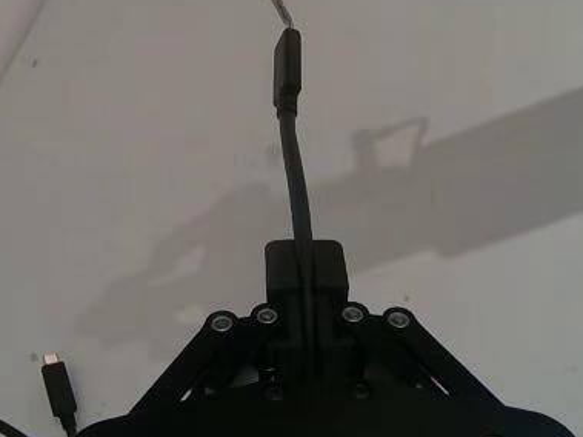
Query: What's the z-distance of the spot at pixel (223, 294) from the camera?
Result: Approximately 30.1cm
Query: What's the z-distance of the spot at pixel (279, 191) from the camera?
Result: Approximately 33.0cm
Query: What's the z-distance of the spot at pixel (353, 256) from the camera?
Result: Approximately 29.3cm
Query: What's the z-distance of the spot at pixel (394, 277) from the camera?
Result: Approximately 28.2cm
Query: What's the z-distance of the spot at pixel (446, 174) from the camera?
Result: Approximately 30.9cm
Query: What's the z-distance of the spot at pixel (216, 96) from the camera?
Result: Approximately 38.9cm
